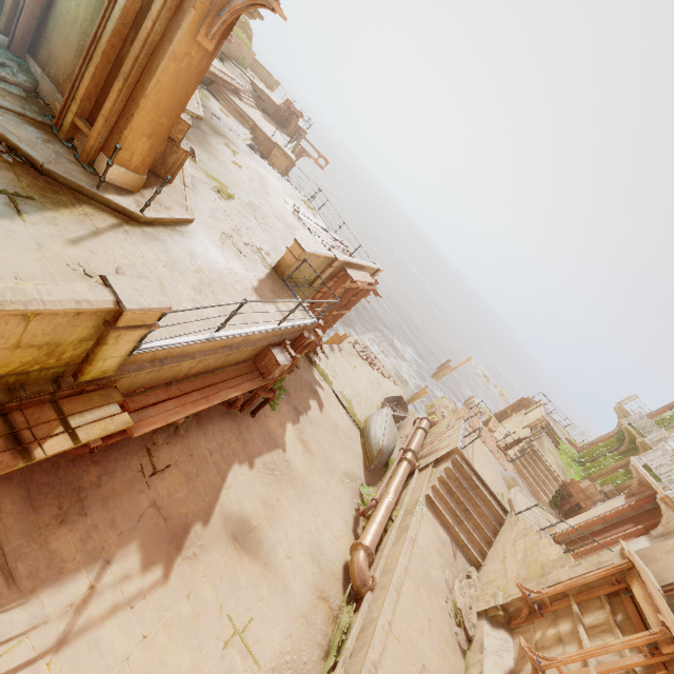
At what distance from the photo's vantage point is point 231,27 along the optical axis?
5.88 metres

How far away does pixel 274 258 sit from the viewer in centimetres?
1095

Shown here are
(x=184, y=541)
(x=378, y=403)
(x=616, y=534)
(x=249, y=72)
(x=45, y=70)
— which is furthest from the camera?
(x=249, y=72)

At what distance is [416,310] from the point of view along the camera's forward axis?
69.1m

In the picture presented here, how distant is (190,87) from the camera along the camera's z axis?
6.28 metres

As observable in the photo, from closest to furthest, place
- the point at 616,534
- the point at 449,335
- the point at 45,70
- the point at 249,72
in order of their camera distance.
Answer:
the point at 45,70 < the point at 616,534 < the point at 249,72 < the point at 449,335

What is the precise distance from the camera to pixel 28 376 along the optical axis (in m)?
3.80

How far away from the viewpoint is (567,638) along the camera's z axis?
7762mm

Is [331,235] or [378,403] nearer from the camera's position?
[331,235]

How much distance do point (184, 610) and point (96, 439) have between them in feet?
11.9

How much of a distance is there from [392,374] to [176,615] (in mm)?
27297

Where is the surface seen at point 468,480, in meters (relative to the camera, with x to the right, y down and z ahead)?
(5.17, 5.67, 13.30)

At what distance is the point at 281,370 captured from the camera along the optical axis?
27.6ft

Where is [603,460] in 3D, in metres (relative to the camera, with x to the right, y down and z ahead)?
(18.01, 8.35, 22.73)

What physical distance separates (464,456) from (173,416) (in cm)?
1174

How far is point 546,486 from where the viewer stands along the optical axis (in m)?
18.0

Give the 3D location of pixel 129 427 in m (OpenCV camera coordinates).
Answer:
(-2.92, 1.26, 4.73)

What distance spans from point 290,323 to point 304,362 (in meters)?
7.43

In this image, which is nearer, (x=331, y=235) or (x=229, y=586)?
(x=229, y=586)

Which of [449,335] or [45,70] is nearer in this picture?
[45,70]

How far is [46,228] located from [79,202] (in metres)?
1.16

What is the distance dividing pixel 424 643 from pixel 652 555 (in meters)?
8.40

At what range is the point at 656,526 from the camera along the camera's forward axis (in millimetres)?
11289
